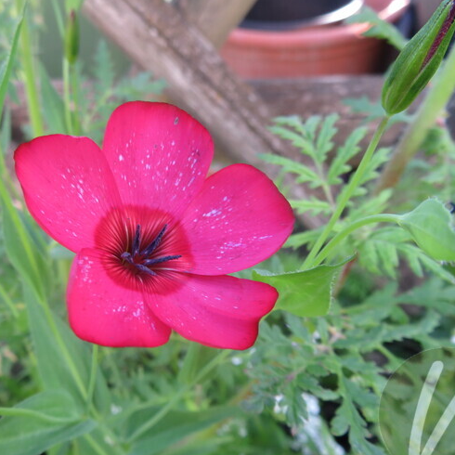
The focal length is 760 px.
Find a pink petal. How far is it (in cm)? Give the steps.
Position in the image: (215, 309)
Endpoints: (150, 308), (269, 310)
Size in pixels = sqrt((269 - 150)**2 + (310 - 308)**2) = 119 px
True size ~ 1.4 cm
Distance from the camera = focal length * true size / size in pixels = 760 * 1.4 / 119 = 8.9 cm
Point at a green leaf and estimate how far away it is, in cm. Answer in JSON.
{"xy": [19, 435], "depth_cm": 10.8}
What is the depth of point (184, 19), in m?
0.182
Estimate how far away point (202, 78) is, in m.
0.186
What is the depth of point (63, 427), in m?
0.115
